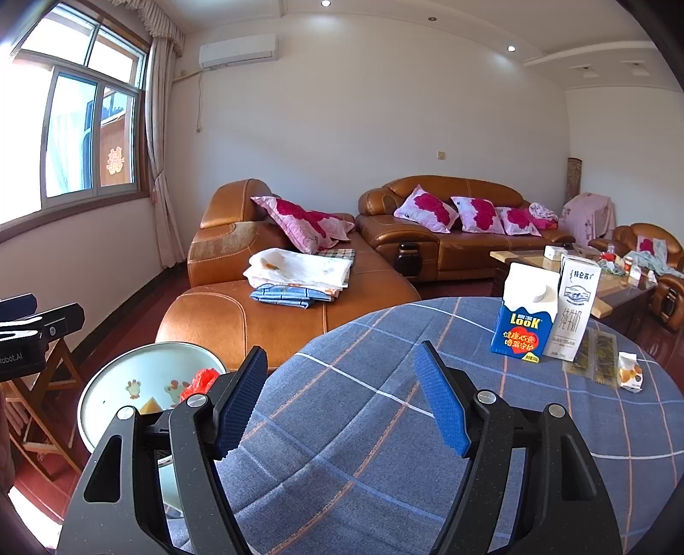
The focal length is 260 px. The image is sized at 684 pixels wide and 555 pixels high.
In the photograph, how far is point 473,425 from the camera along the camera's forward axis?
64 millimetres

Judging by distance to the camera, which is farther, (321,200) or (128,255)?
(321,200)

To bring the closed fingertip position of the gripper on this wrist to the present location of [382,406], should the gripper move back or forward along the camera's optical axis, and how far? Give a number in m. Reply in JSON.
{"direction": "forward", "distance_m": 0.090}

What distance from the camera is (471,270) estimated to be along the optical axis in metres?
1.873

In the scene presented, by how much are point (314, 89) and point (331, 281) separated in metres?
2.209

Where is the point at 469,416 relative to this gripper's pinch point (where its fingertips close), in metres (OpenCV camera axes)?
(0.039, 0.006, -0.063)

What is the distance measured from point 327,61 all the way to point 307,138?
0.915m

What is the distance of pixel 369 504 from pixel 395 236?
170.6 centimetres

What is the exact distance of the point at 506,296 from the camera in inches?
10.33

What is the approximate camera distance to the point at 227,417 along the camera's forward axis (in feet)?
0.226

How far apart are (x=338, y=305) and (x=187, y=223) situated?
2208 mm

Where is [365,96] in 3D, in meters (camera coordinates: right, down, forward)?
(0.270, -1.843, 2.178)

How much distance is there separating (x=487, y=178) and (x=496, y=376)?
3.116 metres

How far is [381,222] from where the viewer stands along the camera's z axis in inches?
77.31

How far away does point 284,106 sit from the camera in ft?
6.941

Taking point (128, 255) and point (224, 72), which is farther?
point (224, 72)

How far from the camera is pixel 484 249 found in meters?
1.821

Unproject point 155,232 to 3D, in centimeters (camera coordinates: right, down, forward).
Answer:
(-172.2, -45.0, 202.7)

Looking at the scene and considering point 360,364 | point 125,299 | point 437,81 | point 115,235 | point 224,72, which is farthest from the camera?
point 437,81

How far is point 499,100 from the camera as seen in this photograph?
2.273 meters

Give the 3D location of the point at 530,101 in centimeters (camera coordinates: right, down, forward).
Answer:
(270.1, -251.4, 229.4)

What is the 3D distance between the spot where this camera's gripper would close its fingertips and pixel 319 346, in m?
0.178

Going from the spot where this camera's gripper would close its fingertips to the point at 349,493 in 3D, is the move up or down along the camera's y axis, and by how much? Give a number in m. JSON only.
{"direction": "down", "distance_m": 0.112}

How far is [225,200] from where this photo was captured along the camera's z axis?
53.20 inches

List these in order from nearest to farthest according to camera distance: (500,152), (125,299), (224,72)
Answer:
1. (125,299)
2. (224,72)
3. (500,152)

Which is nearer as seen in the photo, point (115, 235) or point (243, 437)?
point (243, 437)

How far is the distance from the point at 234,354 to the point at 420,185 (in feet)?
7.212
